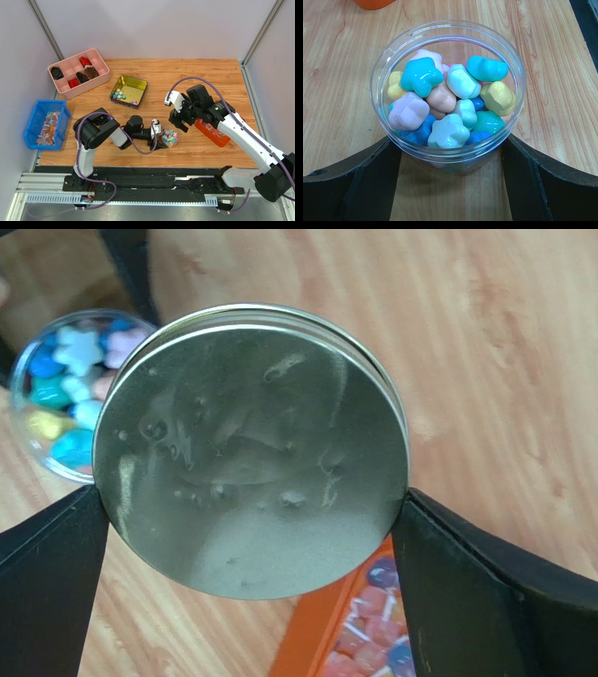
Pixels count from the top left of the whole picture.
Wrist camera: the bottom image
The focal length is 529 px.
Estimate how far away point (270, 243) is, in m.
0.30
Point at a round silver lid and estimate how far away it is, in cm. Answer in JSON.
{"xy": [252, 450], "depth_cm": 13.2}
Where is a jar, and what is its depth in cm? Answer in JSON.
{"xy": [61, 398], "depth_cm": 26.3}
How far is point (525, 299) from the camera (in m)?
0.34
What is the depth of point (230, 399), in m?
0.13
